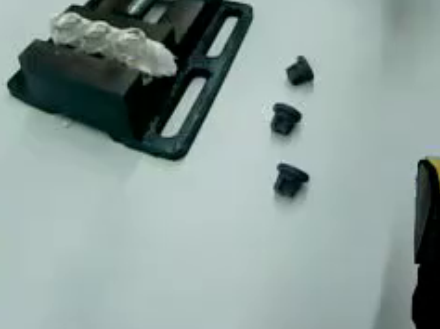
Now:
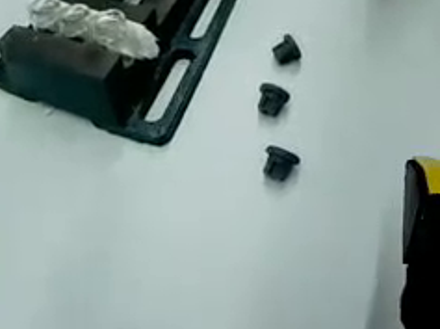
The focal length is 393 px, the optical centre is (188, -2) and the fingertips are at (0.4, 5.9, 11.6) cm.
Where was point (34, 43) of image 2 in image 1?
[54, 57]
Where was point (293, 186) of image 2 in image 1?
[302, 202]
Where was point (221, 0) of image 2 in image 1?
[238, 21]
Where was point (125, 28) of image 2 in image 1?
[144, 47]
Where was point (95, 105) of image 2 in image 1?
[113, 119]
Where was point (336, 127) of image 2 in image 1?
[347, 146]
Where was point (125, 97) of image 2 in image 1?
[142, 112]
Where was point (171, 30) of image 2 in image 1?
[189, 49]
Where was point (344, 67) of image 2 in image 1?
[355, 90]
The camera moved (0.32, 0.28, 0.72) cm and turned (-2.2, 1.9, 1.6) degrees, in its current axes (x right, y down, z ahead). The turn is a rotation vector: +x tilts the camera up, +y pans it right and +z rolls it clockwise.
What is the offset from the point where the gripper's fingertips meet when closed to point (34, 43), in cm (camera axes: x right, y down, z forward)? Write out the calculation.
Match in image 1: (54, 57)
Lens distortion: too large to triangulate
Estimated depth ≈ 21.7 cm
Right of the camera ≈ -9.0 cm
Down from the camera ≈ 2.6 cm
From the fingertips = (right, down, depth) - fingertips = (-9.0, 2.6, 21.7) - (0.4, 5.9, 11.6) = (-9.4, -3.3, 10.1) cm
Is that point where the fingertips would close? no
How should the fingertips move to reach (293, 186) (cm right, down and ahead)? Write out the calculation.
Match in image 1: (302, 202)
Lens distortion: too large to triangulate
Estimated depth ≈ 18.3 cm
Right of the camera ≈ 5.5 cm
Down from the camera ≈ 9.8 cm
From the fingertips = (right, down, depth) - fingertips = (5.5, 9.8, 18.3) - (0.4, 5.9, 11.6) = (5.1, 3.9, 6.7) cm
Is that point where the fingertips would close? no
